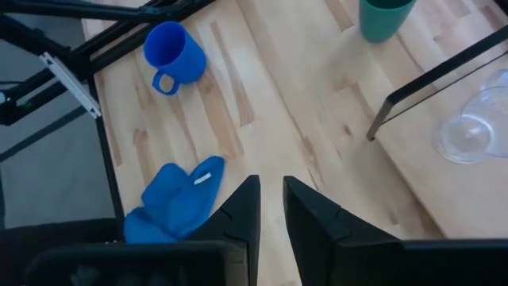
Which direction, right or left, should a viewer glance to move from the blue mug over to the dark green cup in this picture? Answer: Right.
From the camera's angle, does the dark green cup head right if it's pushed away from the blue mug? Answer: Yes.
